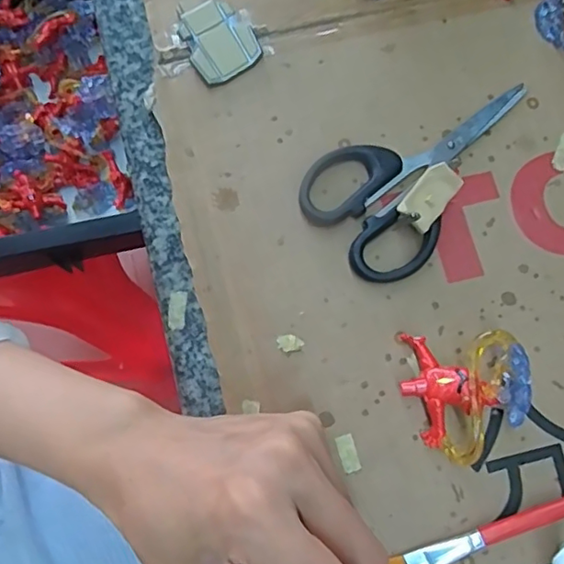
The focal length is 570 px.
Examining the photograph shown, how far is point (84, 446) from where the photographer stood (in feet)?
0.74

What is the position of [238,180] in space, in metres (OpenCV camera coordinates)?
(-0.021, -0.049, 0.279)

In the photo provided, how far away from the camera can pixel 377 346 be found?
0.851 feet

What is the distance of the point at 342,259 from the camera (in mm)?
268

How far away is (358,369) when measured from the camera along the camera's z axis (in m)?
0.26

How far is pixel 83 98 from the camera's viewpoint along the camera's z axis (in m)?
0.51

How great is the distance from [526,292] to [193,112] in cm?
18.4

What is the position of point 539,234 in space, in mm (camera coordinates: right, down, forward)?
(125, -23, 274)

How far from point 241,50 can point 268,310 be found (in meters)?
0.13

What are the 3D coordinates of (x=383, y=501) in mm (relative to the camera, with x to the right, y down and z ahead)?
(44, 95, 243)

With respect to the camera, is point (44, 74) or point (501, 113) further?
point (44, 74)

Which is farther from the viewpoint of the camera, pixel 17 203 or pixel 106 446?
pixel 17 203

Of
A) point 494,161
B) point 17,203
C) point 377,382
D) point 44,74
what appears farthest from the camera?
point 44,74

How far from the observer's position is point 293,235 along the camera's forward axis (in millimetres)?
272

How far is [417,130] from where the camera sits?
28.5 centimetres

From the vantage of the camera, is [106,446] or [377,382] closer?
[106,446]

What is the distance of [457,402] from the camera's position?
0.24 meters

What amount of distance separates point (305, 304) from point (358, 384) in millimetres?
44

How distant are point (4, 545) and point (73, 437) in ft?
0.50

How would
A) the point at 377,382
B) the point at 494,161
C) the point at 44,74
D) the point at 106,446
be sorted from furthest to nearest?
the point at 44,74 > the point at 494,161 > the point at 377,382 > the point at 106,446

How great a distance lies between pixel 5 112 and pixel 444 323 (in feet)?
1.52

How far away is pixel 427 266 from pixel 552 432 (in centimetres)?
9.3

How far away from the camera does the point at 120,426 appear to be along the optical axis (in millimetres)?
231
